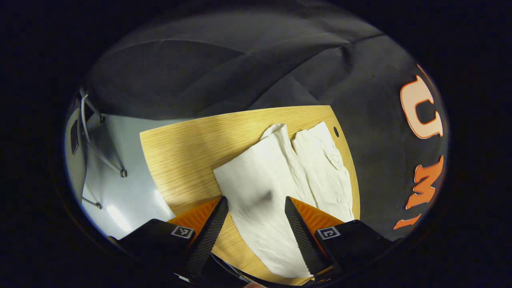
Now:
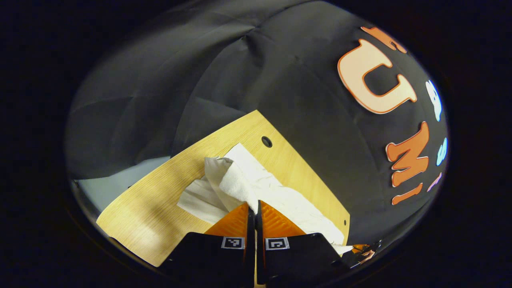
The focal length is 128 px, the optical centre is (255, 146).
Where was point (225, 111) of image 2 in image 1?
[306, 96]
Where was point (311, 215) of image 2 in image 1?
[348, 206]
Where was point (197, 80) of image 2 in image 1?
[299, 63]
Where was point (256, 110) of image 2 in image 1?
[329, 105]
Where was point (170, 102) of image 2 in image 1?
[269, 71]
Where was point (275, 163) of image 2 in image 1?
[339, 150]
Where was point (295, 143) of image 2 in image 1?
[351, 143]
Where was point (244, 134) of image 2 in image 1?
[324, 118]
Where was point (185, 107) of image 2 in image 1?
[278, 81]
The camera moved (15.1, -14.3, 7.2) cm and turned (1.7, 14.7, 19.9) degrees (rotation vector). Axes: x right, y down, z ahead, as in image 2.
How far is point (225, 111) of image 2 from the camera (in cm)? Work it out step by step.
Same point in image 1: (306, 96)
Lens distortion: too large to triangulate
Estimated depth ≈ 58.2 cm
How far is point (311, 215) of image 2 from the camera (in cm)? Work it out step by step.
Same point in image 1: (348, 206)
Lens distortion: too large to triangulate
Estimated depth ≈ 41.3 cm
